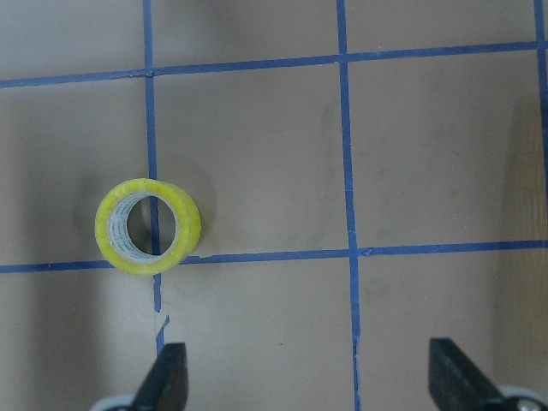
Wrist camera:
Measured against the claw, the tape at pixel <115, 243> lies left.
The forward distance from the fingertips along the approach axis to the tape at pixel <115, 243> is 11.4 inches.
